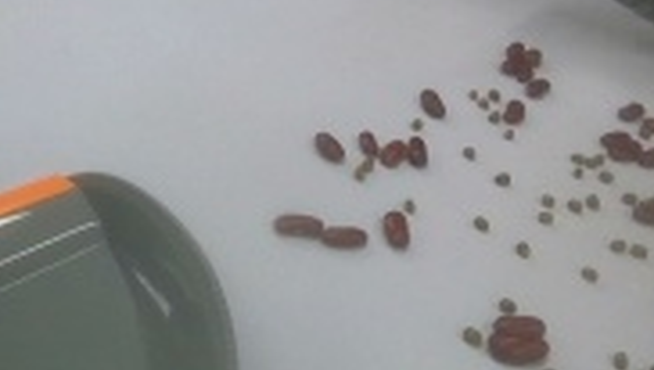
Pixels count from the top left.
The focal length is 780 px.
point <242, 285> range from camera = 25 centimetres
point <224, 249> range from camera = 26 centimetres
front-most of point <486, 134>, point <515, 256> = Point <515, 256>
